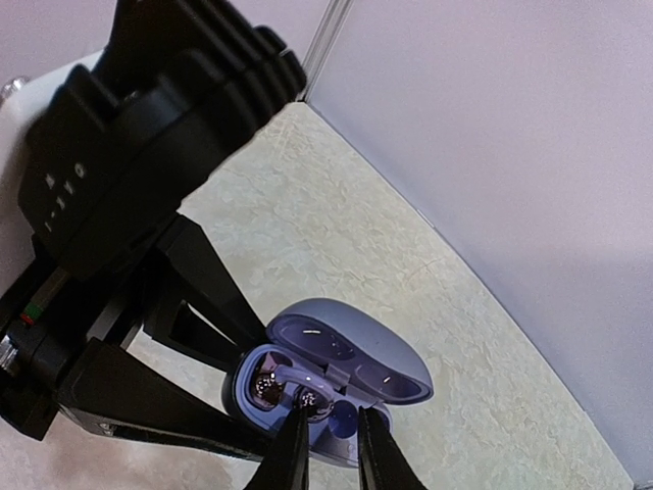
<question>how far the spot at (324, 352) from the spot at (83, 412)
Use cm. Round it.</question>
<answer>Estimated: 7 cm.</answer>
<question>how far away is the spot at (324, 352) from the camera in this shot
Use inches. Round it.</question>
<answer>4 in.</answer>
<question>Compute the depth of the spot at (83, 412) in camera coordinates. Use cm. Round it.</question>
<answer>The spot at (83, 412) sits about 7 cm away.</answer>
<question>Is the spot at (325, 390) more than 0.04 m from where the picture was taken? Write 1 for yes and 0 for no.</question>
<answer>1</answer>
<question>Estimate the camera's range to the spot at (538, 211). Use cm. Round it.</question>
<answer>About 48 cm from the camera.</answer>
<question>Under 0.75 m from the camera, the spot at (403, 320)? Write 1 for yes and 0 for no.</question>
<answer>1</answer>
